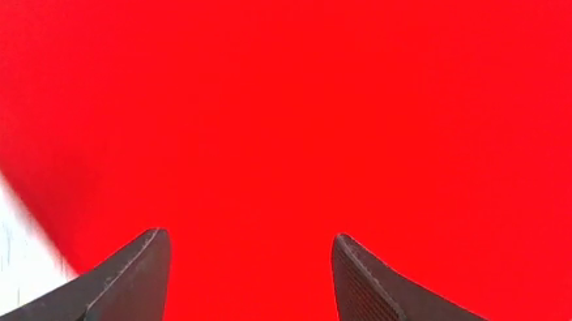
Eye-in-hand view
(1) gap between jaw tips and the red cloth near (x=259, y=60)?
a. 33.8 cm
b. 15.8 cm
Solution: b.
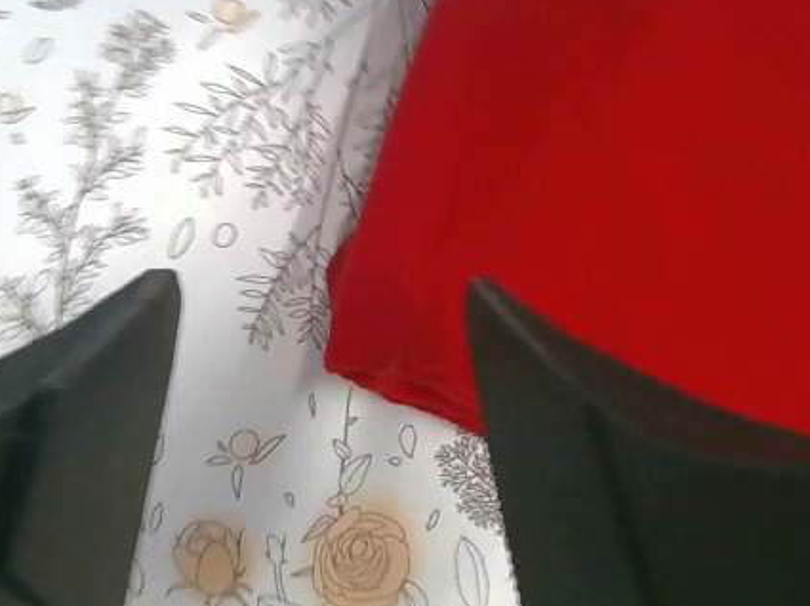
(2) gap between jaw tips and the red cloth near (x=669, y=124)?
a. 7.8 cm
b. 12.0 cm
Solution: b.
